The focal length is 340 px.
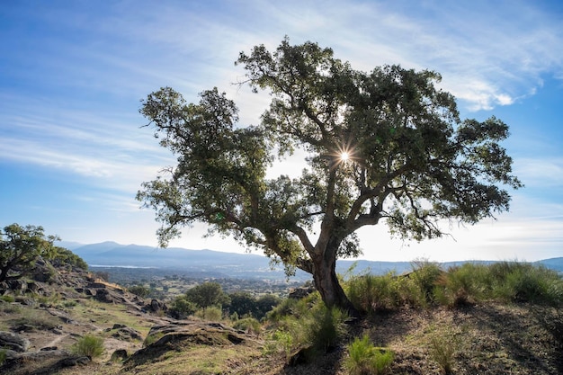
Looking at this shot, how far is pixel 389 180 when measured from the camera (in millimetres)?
13328

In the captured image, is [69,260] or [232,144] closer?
[232,144]

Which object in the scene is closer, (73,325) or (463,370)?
(463,370)

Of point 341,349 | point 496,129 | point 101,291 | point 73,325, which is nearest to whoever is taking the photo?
point 341,349

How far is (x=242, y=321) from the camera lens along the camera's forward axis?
25.9 metres

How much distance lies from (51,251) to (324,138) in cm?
3923

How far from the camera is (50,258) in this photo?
39469 mm

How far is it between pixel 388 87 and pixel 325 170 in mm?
4220

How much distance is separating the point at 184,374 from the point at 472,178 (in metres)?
11.3

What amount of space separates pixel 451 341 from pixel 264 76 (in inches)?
449

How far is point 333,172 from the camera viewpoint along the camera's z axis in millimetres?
13422

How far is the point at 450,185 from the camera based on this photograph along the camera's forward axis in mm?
11969

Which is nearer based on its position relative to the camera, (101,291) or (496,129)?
(496,129)

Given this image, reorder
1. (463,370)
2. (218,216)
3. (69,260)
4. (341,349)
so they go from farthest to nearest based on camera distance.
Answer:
(69,260) → (218,216) → (341,349) → (463,370)

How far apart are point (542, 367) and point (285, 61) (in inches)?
477

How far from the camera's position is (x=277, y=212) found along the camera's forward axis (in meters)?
13.4

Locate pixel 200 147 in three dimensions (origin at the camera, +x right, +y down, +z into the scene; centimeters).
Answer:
(-314, -156, 1296)

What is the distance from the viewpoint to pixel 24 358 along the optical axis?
12812 mm

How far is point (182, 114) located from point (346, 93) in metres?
6.45

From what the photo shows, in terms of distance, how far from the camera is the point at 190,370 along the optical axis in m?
9.55

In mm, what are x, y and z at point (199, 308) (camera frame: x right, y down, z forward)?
(-16518, 24190, 67438)

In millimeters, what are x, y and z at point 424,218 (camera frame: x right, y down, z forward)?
(6314, 1346, 14789)

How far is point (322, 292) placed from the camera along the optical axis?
538 inches
